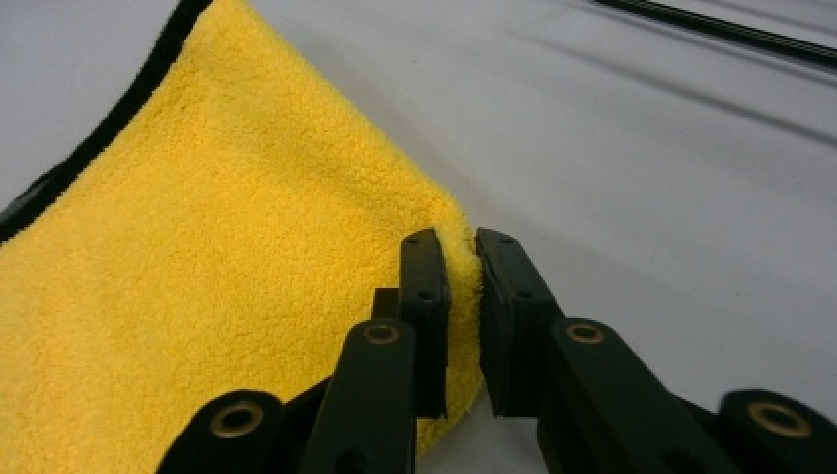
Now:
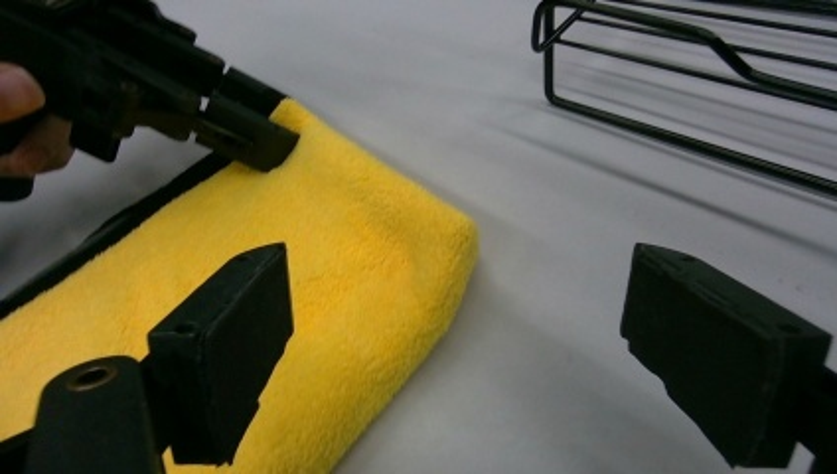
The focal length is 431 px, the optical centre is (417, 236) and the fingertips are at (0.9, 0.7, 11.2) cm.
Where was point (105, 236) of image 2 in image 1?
[20, 211]
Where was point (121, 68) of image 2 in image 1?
out of view
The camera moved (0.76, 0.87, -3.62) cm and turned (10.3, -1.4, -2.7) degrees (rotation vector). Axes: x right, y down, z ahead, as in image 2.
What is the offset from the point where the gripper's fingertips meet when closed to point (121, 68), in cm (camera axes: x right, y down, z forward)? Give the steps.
Same point in image 1: out of view, so can't triangulate
Depth ≈ 15.9 cm
Right of the camera ≈ -11.1 cm
Down from the camera ≈ -6.3 cm
Offset = (right, down, depth) − fingertips = (-11.1, -6.3, 15.9) − (0.9, 0.7, 11.2) = (-12.0, -7.0, 4.7) cm
Between the fingers? no
